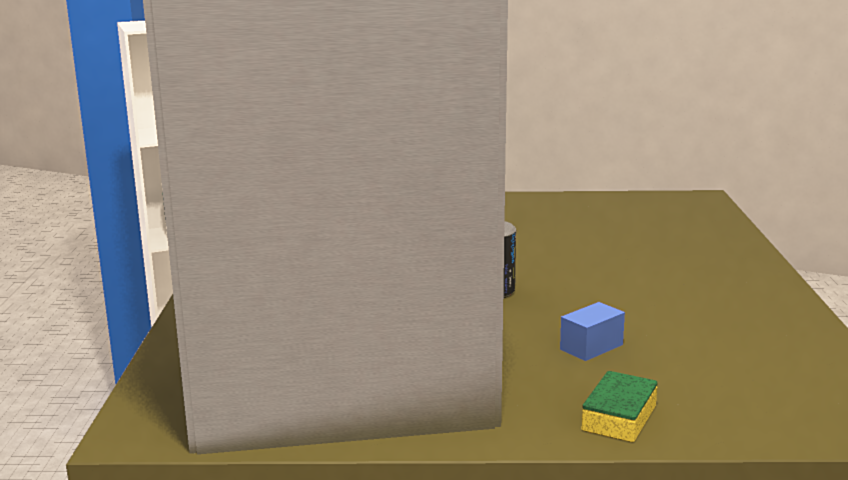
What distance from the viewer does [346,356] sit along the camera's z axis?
1173mm

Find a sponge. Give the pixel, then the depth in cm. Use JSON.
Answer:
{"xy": [619, 406], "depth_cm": 121.0}

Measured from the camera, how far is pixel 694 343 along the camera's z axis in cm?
144.9

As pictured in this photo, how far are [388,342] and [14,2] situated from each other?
5023mm

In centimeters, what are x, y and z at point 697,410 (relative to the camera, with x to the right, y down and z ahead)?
(34.1, 21.2, 127.0)

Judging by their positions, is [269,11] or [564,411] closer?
[269,11]

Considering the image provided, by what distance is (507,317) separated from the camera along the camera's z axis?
154.1 cm

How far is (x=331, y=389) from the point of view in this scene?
46.63 inches

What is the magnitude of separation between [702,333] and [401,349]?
1.721 feet

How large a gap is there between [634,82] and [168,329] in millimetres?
3119

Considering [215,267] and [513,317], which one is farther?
[513,317]

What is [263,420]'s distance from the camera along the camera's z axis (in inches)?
46.65

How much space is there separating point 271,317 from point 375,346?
12.4 cm

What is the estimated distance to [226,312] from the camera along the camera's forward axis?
3.719ft

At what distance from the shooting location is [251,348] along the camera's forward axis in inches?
45.37

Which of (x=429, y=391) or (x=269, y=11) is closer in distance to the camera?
(x=269, y=11)

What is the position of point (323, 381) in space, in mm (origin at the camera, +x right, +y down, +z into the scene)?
(-116, 164, 1179)

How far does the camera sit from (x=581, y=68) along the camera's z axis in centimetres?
433.0
